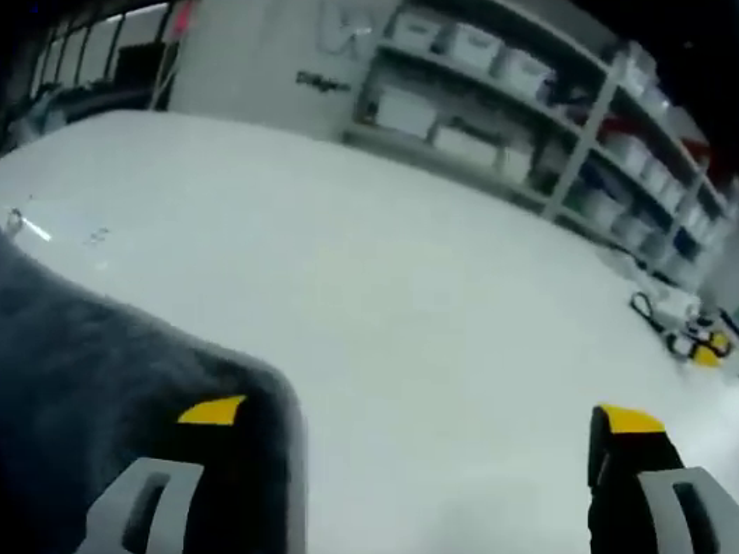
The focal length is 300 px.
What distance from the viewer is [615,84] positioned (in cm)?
116.8

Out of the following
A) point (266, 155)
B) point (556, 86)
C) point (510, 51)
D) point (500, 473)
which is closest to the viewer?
point (500, 473)

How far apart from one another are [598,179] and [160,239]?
329.2 cm

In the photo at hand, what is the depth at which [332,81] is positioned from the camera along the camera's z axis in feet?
6.395

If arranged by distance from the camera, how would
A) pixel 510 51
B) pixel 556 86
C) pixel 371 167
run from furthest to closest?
pixel 556 86, pixel 510 51, pixel 371 167

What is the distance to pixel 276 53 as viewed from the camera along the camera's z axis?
70.35 inches

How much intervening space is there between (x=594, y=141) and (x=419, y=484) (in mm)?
2287

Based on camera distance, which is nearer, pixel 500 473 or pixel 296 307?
pixel 500 473

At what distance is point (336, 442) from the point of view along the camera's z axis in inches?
4.84

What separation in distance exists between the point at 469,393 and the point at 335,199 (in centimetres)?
28.5

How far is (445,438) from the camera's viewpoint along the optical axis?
0.136 meters

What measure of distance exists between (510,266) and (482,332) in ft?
0.564

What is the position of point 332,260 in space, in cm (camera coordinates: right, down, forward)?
(-3.1, -1.3, 24.9)

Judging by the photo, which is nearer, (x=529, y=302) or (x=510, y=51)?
(x=529, y=302)

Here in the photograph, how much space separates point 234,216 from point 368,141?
2108 millimetres

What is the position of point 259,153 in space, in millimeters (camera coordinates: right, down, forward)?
(-196, -210, 458)

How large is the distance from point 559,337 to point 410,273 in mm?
162

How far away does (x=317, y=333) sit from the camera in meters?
0.178

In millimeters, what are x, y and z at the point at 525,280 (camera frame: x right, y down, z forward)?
(193, 5, 333)

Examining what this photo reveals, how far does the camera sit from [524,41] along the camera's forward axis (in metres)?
1.477

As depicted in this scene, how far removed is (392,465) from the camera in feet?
0.390

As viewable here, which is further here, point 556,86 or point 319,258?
point 556,86

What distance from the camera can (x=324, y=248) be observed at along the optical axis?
0.859 feet
